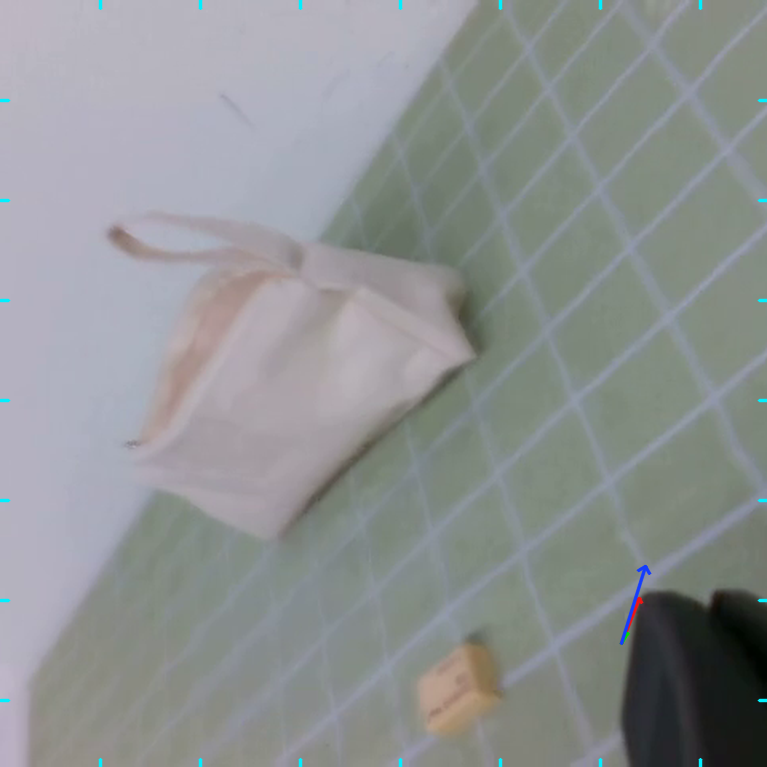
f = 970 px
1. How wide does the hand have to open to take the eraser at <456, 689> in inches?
Approximately 1.1 inches
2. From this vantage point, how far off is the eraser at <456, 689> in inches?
Approximately 15.0 inches
